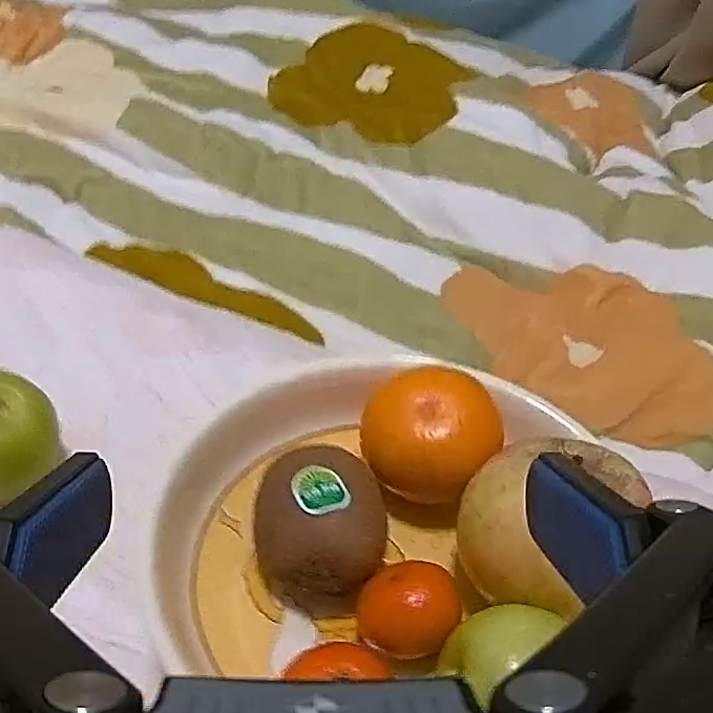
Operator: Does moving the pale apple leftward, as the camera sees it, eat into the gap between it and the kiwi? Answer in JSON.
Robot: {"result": "yes"}
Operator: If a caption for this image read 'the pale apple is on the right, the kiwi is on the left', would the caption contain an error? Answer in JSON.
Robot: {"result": "no"}
